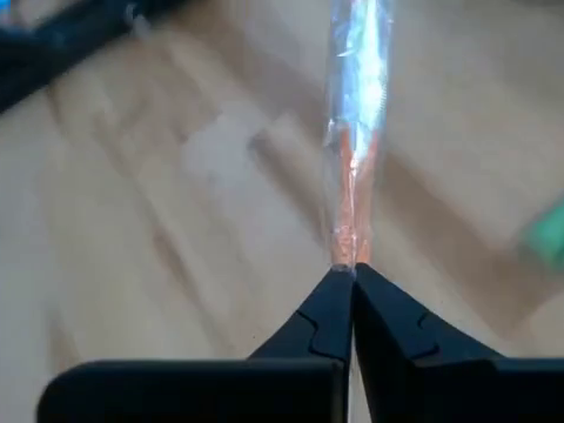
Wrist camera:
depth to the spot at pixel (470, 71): 28.5 cm.
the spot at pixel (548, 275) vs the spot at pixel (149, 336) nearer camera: The spot at pixel (548, 275).
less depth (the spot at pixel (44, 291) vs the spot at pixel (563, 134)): The spot at pixel (563, 134).
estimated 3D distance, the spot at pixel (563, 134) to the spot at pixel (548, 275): 10.3 cm.
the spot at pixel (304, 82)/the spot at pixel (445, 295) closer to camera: The spot at pixel (445, 295).
